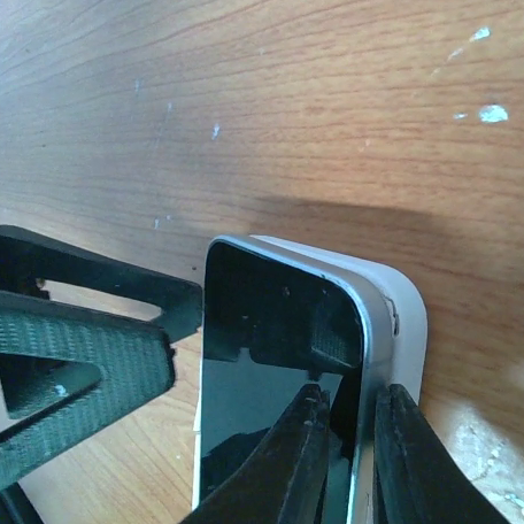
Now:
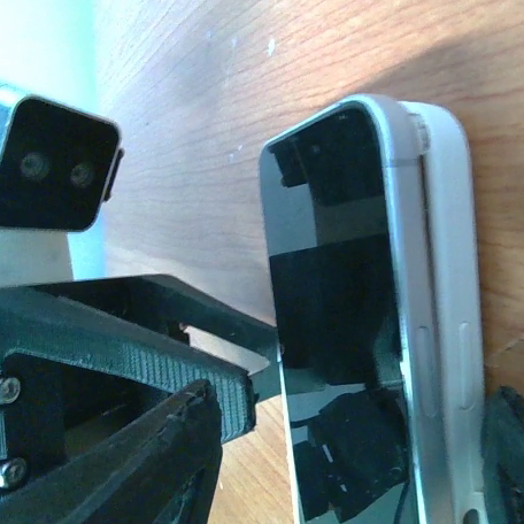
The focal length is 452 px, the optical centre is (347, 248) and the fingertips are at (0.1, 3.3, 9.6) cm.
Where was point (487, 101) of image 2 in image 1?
[441, 274]
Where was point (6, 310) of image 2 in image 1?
out of view
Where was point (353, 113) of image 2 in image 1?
[338, 297]
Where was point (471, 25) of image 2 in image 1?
[432, 202]
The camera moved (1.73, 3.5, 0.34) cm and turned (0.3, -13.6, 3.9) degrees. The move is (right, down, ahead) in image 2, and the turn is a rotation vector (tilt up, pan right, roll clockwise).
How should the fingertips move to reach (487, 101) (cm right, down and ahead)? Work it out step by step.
Match in image 1: (441, 274)
Lens distortion: small
Corrected for the turn = (441, 274) rotated by (-0.3, 13.6, -3.9) degrees = (563, 268)
Parallax in y = 268 - 101 = 167 px
Pixels from centre = 268 - 248 = 20 px
Depth = (focal length · move down - pixels from centre · move ahead) / parallax = (452 · 3.5 - 20 · 0.34) / 167 = (1582 - 6.8) / 167 = 1575.2 / 167 = 9.4 cm
Right of the camera = (x - centre x) · depth / focal length = (487 - 347) · 9.4 / 452 = 2.9 cm
Down from the camera = (y - centre y) · depth / focal length = (101 - 248) · 9.4 / 452 = -3.1 cm
Offset = (right, down, depth) - fingertips = (2.9, -3.1, 9.4) - (0.1, 3.3, 9.6) = (2.8, -6.4, -0.2) cm
Between the fingers? no
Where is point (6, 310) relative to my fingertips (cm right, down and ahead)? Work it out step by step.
Match in image 1: out of view, so can't triangulate
Depth by eye ≈ 11.1 cm
Right of the camera = (x - centre x) · depth / focal length = (6 - 347) · 11.1 / 452 = -8.4 cm
Down from the camera = (y - centre y) · depth / focal length = (310 - 248) · 11.1 / 452 = 1.5 cm
Offset = (right, down, depth) - fingertips = (-8.4, 1.5, 11.1) - (0.1, 3.3, 9.6) = (-8.5, -1.8, 1.5) cm
Between the fingers? no
